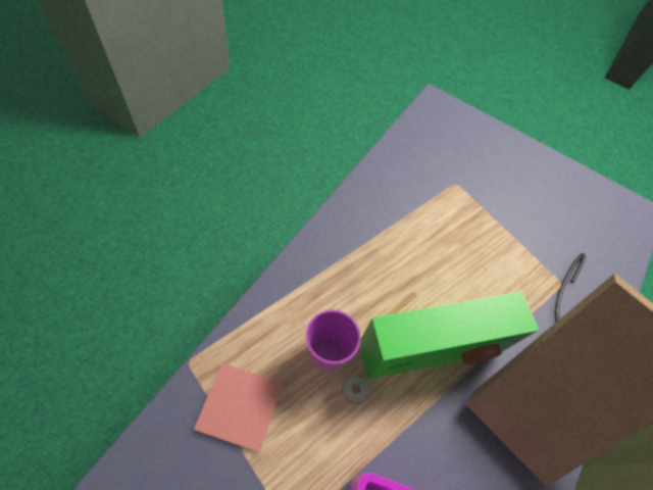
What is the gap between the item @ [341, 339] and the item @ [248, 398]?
50 millimetres.
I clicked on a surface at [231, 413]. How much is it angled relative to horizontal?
0 degrees.
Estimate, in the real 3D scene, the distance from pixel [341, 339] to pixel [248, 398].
151 millimetres.
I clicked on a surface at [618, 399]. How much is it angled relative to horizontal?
53 degrees.
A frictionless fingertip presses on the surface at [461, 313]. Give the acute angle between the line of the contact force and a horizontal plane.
90 degrees.
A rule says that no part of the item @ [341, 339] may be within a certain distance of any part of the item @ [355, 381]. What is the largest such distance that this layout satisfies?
19 millimetres.
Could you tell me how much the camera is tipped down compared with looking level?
61 degrees.
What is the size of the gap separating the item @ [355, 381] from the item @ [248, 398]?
83 millimetres.
